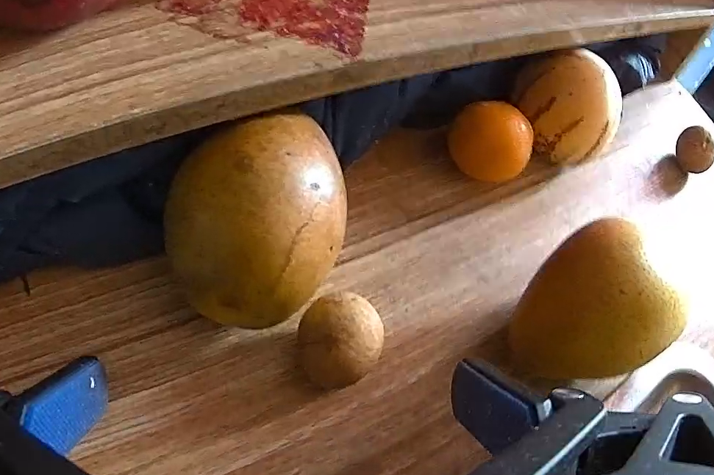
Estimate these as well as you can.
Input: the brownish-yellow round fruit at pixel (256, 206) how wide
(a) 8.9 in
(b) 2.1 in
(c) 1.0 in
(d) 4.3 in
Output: (b) 2.1 in
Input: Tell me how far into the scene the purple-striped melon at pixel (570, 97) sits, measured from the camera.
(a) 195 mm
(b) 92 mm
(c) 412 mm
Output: (a) 195 mm
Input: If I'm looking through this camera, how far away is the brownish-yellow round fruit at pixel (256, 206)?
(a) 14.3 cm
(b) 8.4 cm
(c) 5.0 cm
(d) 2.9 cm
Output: (a) 14.3 cm
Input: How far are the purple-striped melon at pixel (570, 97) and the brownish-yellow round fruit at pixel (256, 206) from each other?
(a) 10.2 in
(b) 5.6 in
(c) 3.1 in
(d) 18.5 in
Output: (b) 5.6 in
